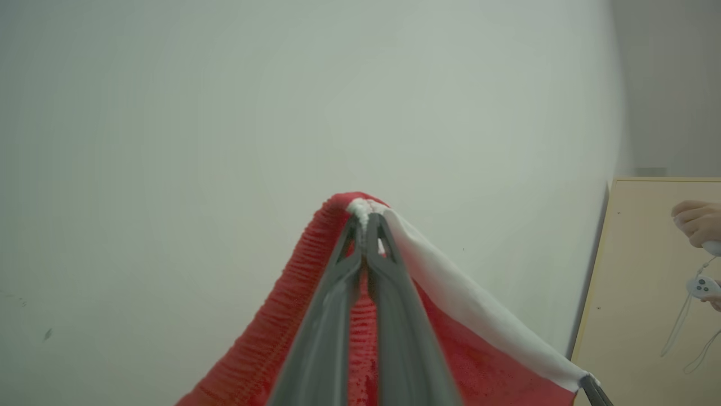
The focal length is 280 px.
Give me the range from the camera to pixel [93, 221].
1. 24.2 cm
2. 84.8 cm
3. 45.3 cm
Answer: 1
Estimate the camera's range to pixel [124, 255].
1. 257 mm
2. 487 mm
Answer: 1
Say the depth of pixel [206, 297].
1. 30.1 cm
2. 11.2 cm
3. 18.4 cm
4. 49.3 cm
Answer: 1
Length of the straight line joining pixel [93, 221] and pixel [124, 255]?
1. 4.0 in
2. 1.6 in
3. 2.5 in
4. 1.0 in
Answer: 2
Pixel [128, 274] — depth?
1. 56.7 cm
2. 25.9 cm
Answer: 2
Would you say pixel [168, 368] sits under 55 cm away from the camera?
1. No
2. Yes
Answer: 2
